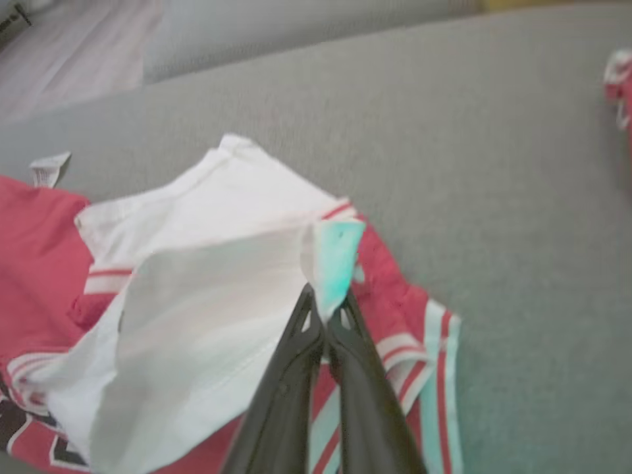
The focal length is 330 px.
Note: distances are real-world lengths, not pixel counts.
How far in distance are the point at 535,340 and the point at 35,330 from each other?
280 mm

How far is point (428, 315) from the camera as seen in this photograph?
0.151 m

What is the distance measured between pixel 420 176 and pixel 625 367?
142mm

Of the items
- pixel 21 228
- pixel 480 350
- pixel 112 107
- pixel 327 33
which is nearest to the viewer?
pixel 480 350

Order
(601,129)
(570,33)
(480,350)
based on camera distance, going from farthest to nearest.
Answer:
(570,33), (601,129), (480,350)

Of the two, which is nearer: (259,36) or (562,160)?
(562,160)

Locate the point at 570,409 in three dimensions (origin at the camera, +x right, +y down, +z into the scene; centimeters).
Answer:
(10.9, 7.3, 12.8)

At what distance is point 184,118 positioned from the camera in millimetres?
308

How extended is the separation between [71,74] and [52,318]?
1835mm

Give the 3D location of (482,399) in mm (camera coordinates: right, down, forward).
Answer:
(75, 72, 137)

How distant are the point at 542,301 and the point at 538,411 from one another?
0.171ft

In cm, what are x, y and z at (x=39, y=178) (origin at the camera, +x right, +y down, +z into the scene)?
(-25.5, -5.4, 30.1)

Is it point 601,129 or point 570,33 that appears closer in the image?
point 601,129

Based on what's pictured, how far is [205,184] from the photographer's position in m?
0.238

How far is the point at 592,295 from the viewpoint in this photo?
151 millimetres

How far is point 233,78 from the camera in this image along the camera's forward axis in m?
0.343

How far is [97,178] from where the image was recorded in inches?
10.98

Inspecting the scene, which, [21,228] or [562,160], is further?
[21,228]

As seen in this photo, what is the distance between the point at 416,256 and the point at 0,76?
100.94 inches

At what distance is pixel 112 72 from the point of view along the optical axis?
1.442 m

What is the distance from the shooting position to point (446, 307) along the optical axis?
16.2 cm

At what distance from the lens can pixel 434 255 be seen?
0.178 m

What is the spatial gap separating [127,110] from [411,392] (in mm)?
380
